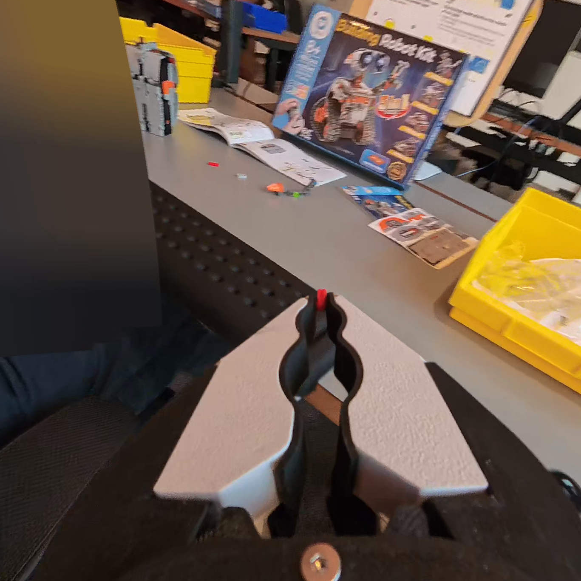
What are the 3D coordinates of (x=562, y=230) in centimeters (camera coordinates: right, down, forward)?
(42.0, -8.9, 49.5)

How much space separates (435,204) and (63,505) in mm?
701

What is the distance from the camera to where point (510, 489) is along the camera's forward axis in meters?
0.06

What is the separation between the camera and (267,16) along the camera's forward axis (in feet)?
8.12

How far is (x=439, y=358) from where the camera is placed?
12.99 inches

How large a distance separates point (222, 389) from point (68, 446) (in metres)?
0.24

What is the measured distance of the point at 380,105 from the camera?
0.66 meters

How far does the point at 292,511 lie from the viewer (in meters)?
0.21

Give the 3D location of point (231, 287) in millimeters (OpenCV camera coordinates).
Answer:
(-52, 1, 334)

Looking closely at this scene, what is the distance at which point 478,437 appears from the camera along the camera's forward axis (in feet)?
0.22

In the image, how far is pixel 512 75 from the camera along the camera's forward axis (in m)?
1.58

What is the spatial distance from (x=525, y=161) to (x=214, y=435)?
203.2cm

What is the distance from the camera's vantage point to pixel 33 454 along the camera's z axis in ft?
0.81

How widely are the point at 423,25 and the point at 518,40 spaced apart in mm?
176

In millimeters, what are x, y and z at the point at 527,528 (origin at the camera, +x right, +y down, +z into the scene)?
(40, 41, 50)

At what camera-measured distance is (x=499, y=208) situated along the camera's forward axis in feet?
2.42
